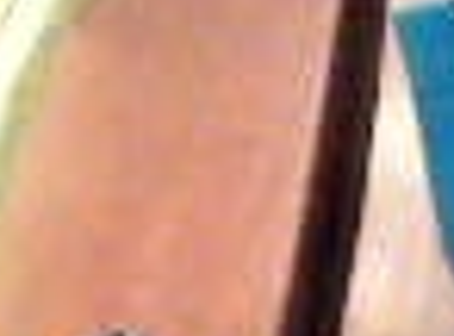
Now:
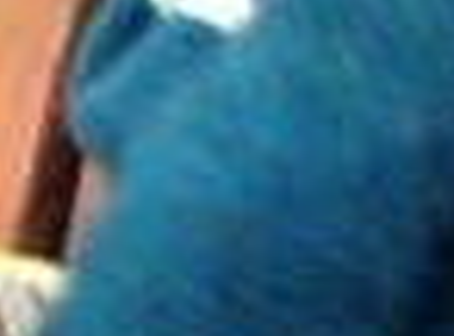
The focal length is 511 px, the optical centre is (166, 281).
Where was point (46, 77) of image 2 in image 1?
[303, 196]
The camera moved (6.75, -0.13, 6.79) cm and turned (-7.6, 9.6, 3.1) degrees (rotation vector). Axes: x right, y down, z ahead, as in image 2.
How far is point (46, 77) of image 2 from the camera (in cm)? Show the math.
In image 1: (303, 196)
Lens distortion: too large to triangulate
Estimated depth ≈ 17.6 cm
